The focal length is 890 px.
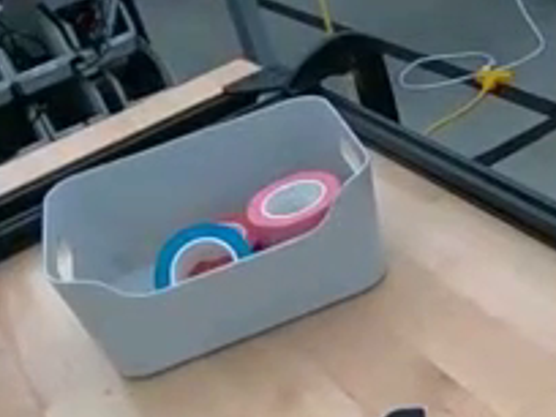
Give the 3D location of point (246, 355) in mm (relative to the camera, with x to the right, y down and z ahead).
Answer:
(-17, 88, 531)

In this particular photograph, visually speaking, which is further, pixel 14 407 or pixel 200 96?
pixel 200 96

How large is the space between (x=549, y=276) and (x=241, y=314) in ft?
0.60

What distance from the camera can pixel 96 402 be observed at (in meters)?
0.54

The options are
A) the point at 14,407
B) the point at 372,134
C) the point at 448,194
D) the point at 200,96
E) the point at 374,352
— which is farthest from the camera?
the point at 200,96

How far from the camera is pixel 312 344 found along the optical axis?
519 millimetres

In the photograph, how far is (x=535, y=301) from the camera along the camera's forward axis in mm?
488

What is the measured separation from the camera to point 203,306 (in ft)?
1.71

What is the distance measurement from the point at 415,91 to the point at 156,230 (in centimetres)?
232.0

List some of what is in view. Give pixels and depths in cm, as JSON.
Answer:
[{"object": "pale bin", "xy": [211, 284], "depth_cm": 51.5}]

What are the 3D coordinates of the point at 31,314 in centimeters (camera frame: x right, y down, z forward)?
(-16.8, 7.6, 64.8)

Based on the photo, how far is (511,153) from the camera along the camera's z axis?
2.34m

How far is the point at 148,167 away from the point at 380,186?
165 millimetres

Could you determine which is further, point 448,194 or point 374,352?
point 448,194

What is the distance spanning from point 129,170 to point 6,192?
222 millimetres

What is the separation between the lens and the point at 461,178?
0.61 metres

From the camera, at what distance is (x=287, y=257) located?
1.697ft

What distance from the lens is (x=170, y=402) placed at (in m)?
0.52
